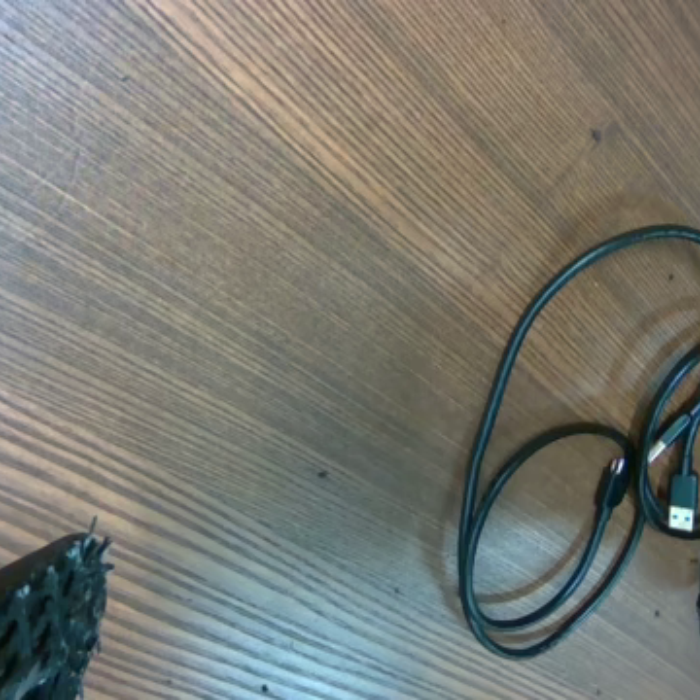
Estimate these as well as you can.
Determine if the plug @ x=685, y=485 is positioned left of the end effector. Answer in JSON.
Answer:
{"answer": false}
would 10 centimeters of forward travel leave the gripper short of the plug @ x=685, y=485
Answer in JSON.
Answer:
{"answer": true}
